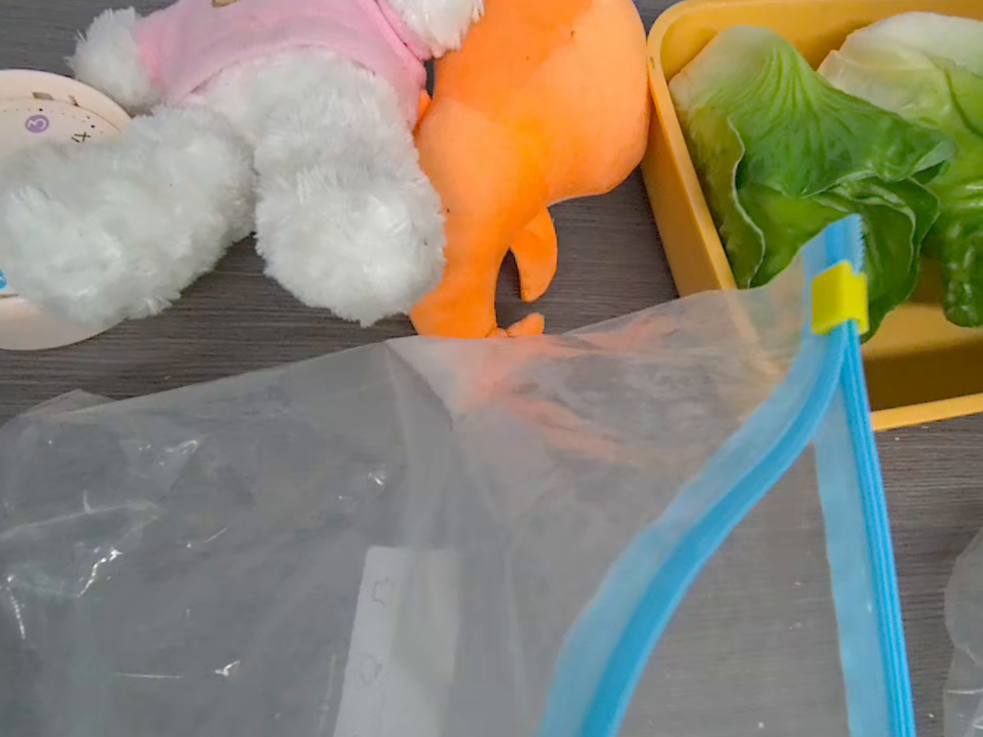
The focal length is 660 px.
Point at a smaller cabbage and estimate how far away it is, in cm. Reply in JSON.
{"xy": [805, 158], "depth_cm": 28.4}
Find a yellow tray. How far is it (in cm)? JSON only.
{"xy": [943, 371], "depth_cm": 38.5}
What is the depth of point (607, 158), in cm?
33.5
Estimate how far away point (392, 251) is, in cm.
23.1
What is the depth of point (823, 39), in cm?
39.5
